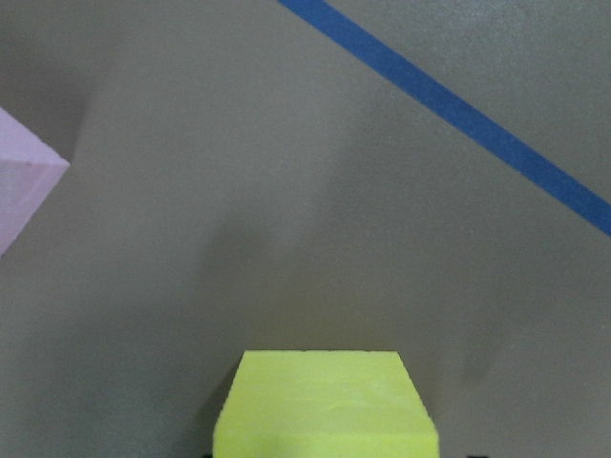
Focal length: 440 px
(1) How much distance lies between the spot at pixel x=170, y=278 and the spot at pixel x=128, y=206, point to point? In centimetres, please. Digits only.
Solution: 3.3
(2) So how far is the spot at pixel x=537, y=130 from the spot at pixel x=606, y=76? In centimetres, please. Digits only.
Solution: 3.3
(3) Would the spot at pixel x=537, y=130 be more than 30 cm from the camera in this shot?
Solution: No.
(4) How much distance lies between the spot at pixel x=167, y=198 and the spot at pixel x=164, y=396, point to point? In centimetres, please. Digits only.
Solution: 8.3
(5) What's the distance from my viewpoint to the spot at pixel x=167, y=198? In centimetres, please. Digits only.
Solution: 17.6
(6) Tell me the distance from the viewpoint to the spot at pixel x=170, y=278. In centimetres, please. Digits only.
Solution: 17.9
